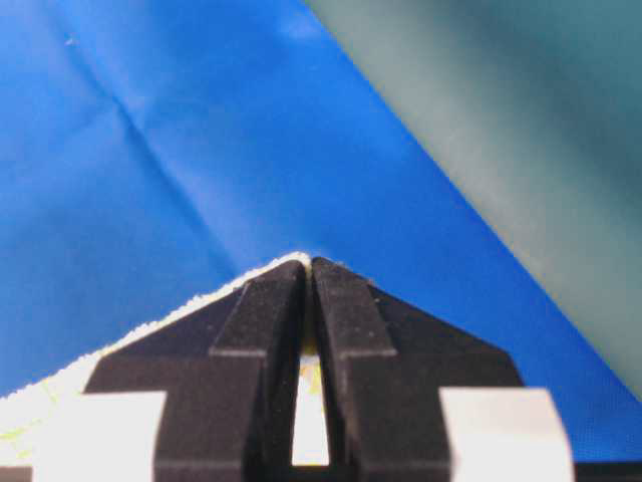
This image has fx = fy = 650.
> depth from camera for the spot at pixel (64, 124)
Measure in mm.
roughly 403 millimeters
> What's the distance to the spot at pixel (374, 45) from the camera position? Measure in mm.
roughly 387 millimeters
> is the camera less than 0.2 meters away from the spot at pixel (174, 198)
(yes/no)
no
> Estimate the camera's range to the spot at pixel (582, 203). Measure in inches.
roughly 12.2 inches
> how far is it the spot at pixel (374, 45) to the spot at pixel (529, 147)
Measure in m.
roughly 0.115 meters
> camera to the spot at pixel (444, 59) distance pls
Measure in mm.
roughly 362 millimeters
